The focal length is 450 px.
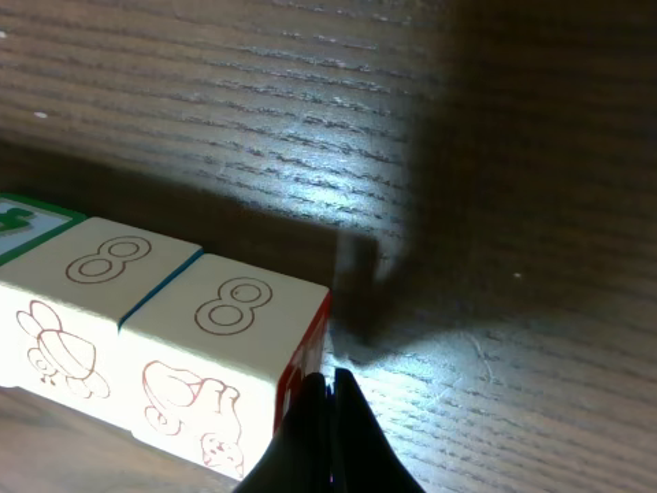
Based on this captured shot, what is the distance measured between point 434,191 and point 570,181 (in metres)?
0.021

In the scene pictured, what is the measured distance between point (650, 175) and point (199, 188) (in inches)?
3.15

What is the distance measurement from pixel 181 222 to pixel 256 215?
1.9 cm

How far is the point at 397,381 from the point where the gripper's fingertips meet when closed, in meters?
0.019

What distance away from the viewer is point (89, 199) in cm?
10.3

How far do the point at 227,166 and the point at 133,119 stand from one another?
0.073 feet

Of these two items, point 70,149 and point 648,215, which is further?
point 70,149

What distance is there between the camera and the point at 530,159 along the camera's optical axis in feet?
0.235

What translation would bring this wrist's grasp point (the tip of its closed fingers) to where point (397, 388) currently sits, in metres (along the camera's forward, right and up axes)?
(0.006, 0.018, 0.002)

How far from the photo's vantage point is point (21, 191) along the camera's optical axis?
0.108 m

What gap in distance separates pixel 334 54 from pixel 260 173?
0.087ft

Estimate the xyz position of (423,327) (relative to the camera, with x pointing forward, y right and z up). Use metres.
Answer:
(0.092, 0.019, -0.017)

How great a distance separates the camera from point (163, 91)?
0.085m

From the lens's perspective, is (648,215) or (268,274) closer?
(648,215)

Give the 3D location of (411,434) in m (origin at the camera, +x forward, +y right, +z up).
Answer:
(0.106, 0.020, -0.045)

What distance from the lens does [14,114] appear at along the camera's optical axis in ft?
0.323

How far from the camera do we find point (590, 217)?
0.239 feet

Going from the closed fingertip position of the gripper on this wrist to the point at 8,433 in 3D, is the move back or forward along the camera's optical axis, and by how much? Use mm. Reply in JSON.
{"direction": "forward", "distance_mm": 73}

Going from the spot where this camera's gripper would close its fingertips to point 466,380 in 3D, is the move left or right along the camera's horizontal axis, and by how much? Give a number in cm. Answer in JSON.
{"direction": "right", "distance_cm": 3.1}

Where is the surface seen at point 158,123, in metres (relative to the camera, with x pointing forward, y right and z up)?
(0.089, -0.034, 0.025)

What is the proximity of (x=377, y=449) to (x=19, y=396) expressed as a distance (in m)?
0.149

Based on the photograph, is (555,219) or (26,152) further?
(26,152)

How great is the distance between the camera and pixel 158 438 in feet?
0.304

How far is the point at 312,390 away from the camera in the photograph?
80mm

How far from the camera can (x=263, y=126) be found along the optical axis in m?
0.082
